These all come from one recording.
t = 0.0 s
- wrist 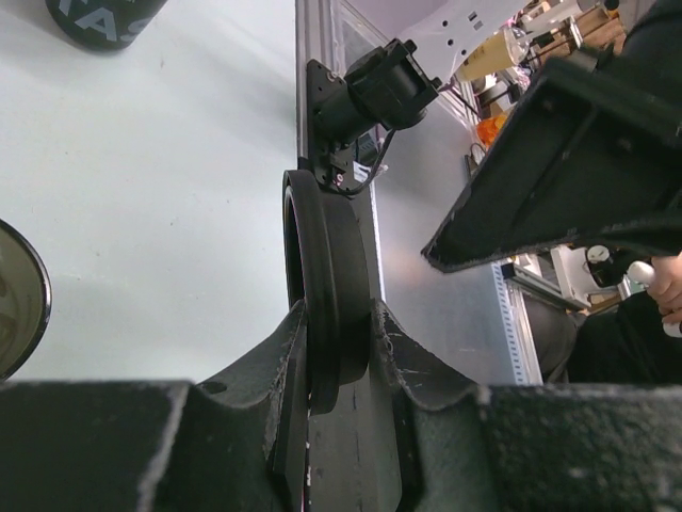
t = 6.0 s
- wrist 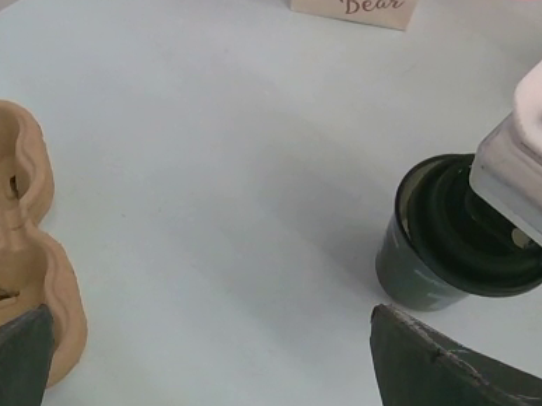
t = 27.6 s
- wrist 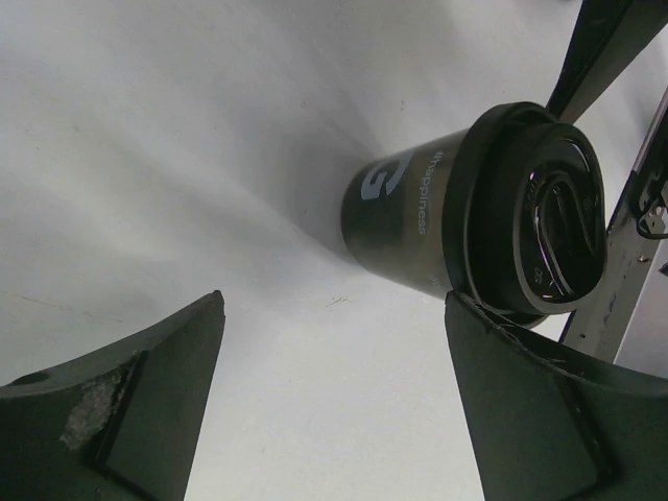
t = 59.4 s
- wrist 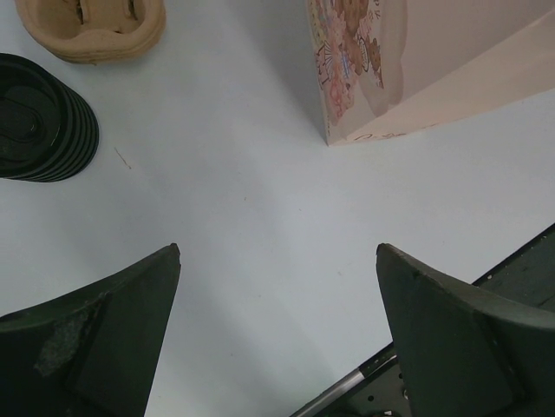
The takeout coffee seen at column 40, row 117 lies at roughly 264 mm from the camera.
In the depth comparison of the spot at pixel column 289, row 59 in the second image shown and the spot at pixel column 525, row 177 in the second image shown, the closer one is the spot at pixel column 525, row 177 in the second image shown.
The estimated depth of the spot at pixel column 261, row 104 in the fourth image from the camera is 338 mm.
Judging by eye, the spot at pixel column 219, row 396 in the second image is 354 mm from the camera.
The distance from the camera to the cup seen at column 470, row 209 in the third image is 143 mm.
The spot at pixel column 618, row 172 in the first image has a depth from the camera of 145 mm.
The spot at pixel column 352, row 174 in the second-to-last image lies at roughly 233 mm from the camera.
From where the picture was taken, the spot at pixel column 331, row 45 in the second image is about 527 mm away.
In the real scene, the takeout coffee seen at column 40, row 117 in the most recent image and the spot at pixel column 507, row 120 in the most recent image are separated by 450 mm, point to point.
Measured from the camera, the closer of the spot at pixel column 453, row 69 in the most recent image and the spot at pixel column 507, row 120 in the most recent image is the spot at pixel column 453, row 69 in the most recent image.
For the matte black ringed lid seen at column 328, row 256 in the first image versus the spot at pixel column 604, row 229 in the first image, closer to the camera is the matte black ringed lid seen at column 328, row 256 in the first image.
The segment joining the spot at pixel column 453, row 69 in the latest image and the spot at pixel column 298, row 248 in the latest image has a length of 244 mm.
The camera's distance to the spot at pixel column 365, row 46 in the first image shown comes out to 709 mm.
